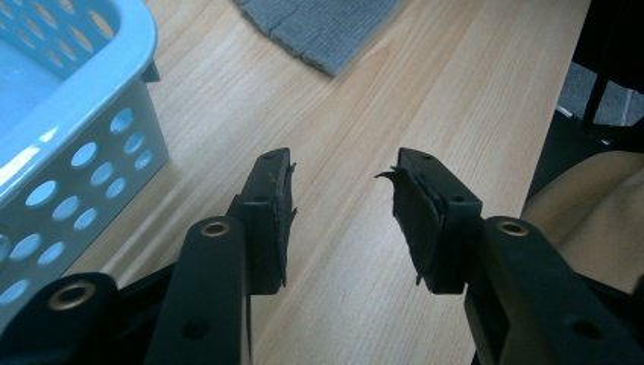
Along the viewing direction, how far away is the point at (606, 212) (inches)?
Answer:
It's roughly 9.2 inches from the lens.
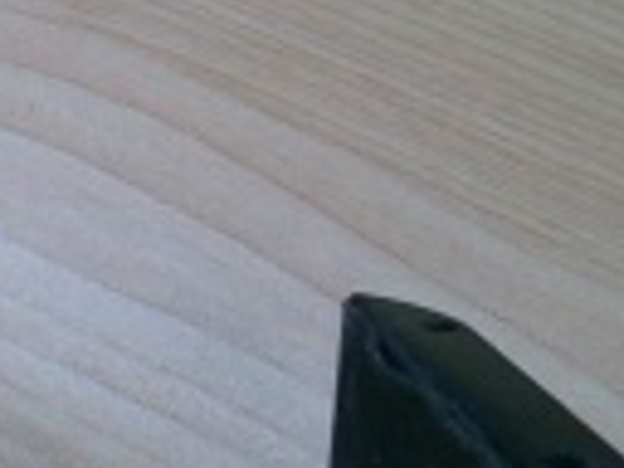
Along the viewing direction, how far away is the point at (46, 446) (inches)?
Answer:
It's roughly 5.8 inches from the lens.
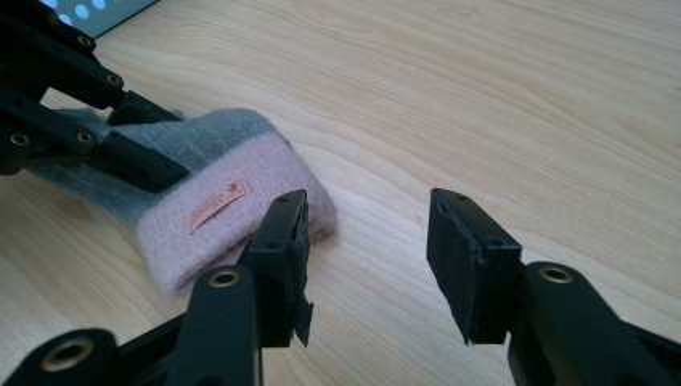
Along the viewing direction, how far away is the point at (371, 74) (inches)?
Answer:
It's roughly 10.0 inches from the lens.
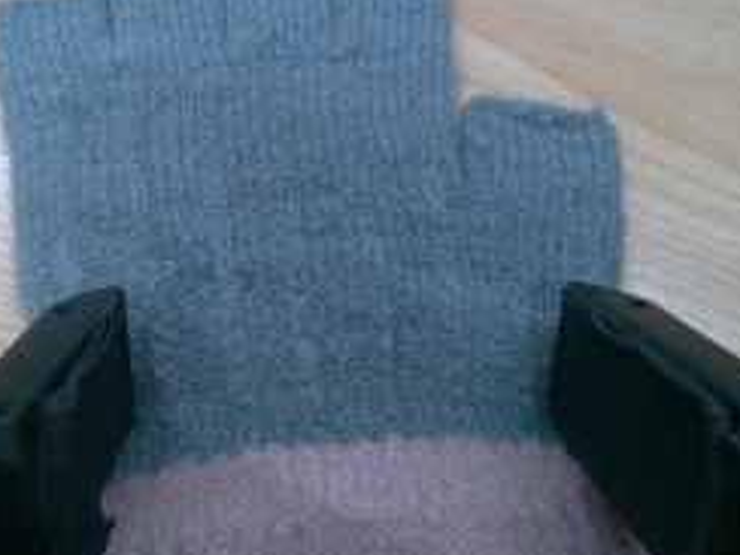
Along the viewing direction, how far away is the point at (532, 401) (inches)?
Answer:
It's roughly 3.7 inches from the lens.
